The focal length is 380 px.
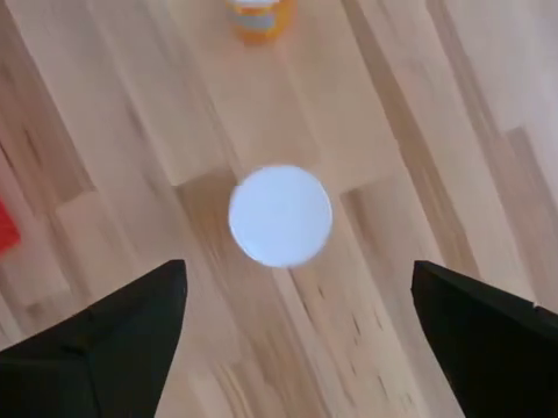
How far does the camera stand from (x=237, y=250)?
0.232 metres

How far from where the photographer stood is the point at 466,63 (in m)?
0.218

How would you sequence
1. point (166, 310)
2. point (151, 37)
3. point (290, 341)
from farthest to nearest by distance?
point (290, 341)
point (151, 37)
point (166, 310)

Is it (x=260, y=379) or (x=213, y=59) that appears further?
(x=260, y=379)

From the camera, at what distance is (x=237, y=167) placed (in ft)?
0.740

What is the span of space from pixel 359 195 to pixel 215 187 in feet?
0.284

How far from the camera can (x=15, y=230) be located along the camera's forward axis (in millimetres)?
227

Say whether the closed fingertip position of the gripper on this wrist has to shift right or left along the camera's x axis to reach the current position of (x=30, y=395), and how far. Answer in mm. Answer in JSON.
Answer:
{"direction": "left", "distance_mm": 37}

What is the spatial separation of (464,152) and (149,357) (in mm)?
209

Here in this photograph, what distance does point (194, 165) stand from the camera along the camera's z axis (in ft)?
0.739

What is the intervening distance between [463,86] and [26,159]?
26.4 centimetres

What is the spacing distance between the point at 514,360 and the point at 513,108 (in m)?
0.196

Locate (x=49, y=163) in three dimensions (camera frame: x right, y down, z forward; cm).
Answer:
(-14.0, -2.8, 22.5)

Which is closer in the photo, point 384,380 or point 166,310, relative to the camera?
point 166,310

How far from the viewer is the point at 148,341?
78mm

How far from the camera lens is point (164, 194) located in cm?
22.8

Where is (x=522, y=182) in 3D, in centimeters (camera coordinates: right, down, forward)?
(14.4, -1.6, 22.6)

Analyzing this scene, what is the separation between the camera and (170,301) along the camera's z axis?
89 millimetres

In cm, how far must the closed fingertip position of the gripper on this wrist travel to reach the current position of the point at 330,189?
12.4

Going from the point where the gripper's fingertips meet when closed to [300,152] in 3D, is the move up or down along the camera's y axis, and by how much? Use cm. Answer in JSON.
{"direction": "up", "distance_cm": 5.2}

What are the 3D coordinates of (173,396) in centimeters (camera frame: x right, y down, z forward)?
(-6.9, 12.3, 24.4)

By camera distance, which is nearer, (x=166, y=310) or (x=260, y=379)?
(x=166, y=310)

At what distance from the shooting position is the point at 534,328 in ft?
0.222

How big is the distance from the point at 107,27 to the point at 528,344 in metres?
0.244

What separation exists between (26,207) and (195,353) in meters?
0.141

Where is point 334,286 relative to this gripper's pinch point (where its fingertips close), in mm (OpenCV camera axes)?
(27, 29, 125)

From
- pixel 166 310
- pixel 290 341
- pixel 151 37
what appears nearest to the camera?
pixel 166 310
